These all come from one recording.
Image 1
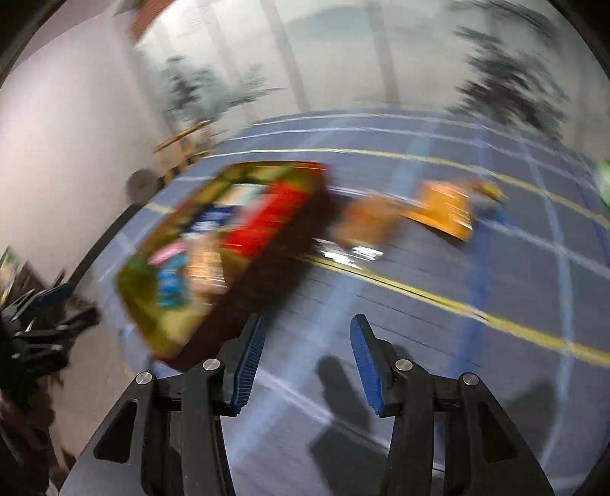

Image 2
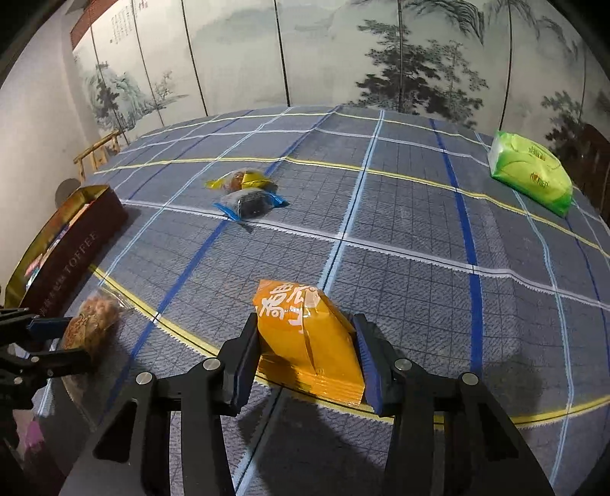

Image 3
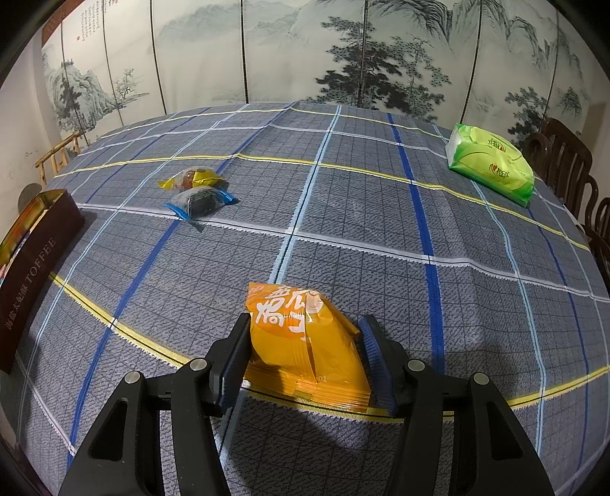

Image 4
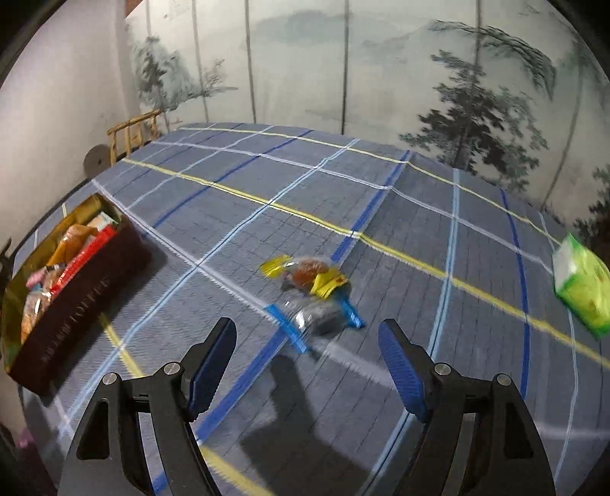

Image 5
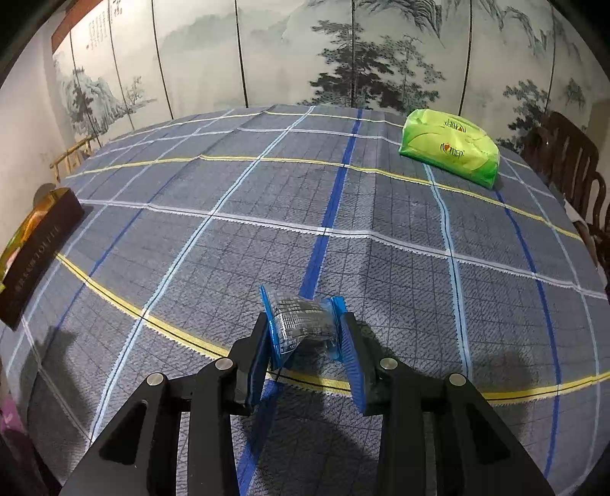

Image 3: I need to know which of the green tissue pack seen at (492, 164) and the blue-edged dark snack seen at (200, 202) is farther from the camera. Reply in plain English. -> The green tissue pack is further.
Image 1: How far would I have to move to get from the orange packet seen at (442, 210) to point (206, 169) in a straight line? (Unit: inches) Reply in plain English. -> About 20.0 in.
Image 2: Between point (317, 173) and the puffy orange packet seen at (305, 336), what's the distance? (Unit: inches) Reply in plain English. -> Best guess: 7.5 in.
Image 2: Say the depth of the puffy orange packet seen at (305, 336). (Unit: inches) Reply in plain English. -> Around 3.6 in.
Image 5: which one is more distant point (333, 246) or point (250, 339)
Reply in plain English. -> I'd go with point (333, 246).
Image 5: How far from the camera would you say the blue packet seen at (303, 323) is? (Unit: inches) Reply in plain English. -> Its depth is about 4.1 in.
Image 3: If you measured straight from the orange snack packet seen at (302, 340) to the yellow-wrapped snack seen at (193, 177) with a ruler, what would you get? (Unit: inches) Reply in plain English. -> Close to 7.0 in.
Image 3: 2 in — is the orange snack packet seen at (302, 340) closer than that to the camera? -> no
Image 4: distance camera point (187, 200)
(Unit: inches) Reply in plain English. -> It's roughly 10.9 in from the lens.
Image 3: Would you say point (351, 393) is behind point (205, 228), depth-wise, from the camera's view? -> no
